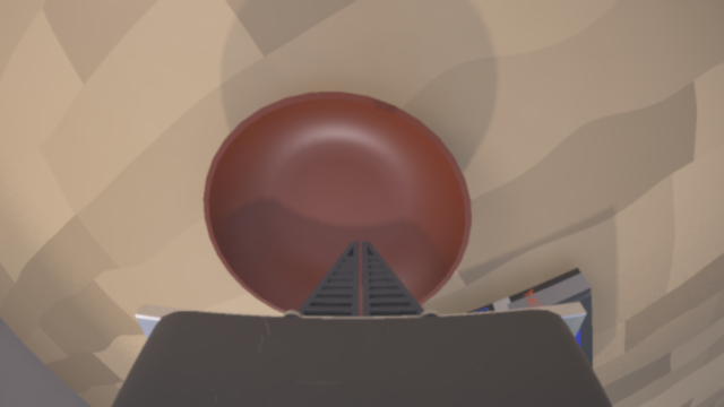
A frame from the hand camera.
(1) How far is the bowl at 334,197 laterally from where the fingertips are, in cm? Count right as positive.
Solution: -1.3
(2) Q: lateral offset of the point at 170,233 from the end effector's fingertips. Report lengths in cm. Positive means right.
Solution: -12.0
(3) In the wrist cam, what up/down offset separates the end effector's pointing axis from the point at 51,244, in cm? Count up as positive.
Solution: -4.9
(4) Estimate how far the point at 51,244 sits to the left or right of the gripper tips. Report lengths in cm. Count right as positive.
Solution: -25.6
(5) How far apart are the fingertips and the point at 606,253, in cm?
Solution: 17.2
